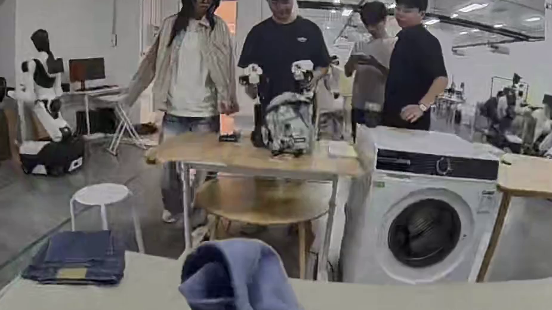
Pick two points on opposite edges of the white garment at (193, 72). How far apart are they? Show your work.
Physical size ≈ 51.3 cm
Endpoints: (193, 28), (193, 117)
Apparent size = 117 - 28 = 89 px
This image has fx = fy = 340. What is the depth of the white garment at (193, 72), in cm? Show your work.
Distance from the camera = focal length * physical size / apparent size = 340 * 51.3 / 89 = 196.0 cm
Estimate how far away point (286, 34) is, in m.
1.88
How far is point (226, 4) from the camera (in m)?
5.83
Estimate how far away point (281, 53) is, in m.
1.89
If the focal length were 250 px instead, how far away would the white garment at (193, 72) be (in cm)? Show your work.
Distance from the camera = focal length * physical size / apparent size = 250 * 51.3 / 89 = 144.1 cm
